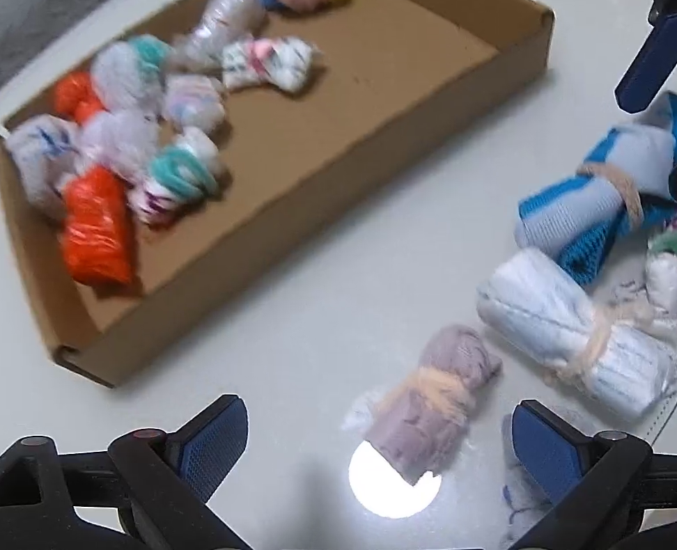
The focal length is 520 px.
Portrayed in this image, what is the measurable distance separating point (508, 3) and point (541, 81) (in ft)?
0.17

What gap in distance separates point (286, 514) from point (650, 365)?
150 millimetres

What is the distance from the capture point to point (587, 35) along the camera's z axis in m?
0.29

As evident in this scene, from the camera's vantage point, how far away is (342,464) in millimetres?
198

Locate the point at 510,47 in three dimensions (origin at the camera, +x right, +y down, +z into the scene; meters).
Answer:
(0.084, -0.115, 0.234)

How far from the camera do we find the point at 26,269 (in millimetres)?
216

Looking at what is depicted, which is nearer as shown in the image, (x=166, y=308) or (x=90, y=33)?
(x=166, y=308)

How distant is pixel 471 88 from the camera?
240 millimetres

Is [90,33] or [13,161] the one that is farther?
[90,33]

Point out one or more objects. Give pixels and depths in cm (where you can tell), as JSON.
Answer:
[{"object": "tan band", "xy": [593, 351]}, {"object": "cardboard tray", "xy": [524, 47], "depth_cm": 24.0}]

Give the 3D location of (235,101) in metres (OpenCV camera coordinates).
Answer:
(-0.065, -0.106, 0.303)

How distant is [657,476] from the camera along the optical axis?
0.08 m

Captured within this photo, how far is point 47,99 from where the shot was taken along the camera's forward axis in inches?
11.77

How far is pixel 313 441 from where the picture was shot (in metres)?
0.20

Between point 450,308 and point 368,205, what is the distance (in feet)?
0.22

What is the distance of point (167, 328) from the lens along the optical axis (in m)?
0.22

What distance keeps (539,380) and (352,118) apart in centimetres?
17.1
